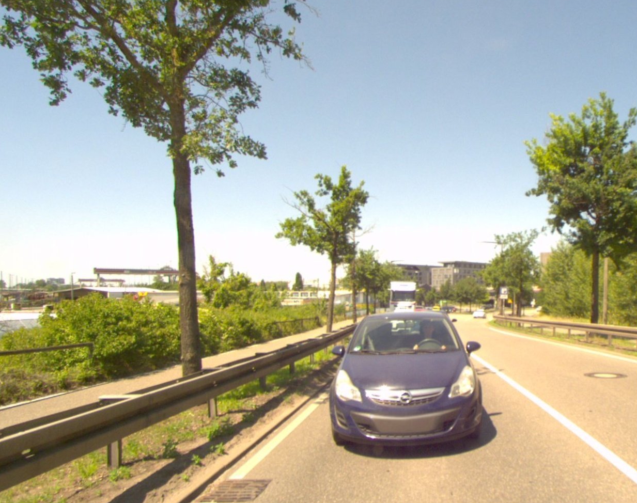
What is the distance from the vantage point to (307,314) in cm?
3379

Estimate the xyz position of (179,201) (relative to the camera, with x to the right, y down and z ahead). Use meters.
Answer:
(-1.85, -0.67, 7.52)

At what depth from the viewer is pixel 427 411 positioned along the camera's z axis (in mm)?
4755

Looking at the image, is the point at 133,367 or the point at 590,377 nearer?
the point at 590,377

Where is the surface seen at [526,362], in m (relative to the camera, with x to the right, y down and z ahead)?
(5.75, 3.02, 11.84)

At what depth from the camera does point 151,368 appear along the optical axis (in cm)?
1199

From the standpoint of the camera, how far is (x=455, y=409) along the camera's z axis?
4627 millimetres

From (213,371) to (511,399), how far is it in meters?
7.88

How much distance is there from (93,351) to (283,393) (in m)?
4.24

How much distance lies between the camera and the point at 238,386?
6.61 metres

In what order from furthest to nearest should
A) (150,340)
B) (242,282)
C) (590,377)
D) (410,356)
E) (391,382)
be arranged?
(242,282) → (150,340) → (590,377) → (410,356) → (391,382)

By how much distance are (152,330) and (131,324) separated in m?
1.04

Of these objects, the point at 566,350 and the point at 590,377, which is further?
the point at 566,350

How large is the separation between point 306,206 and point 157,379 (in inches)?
335

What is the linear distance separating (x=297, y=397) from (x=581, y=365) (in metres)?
7.60

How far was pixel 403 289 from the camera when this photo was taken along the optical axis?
1750 inches

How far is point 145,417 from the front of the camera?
437 centimetres

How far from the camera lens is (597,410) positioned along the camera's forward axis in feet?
20.0

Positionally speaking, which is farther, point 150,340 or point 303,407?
point 150,340

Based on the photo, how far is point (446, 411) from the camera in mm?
4636

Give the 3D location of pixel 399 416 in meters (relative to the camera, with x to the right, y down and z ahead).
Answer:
(0.79, 1.59, 4.38)

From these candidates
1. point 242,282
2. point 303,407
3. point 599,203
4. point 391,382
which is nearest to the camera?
point 391,382

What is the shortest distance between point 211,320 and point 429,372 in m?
12.8
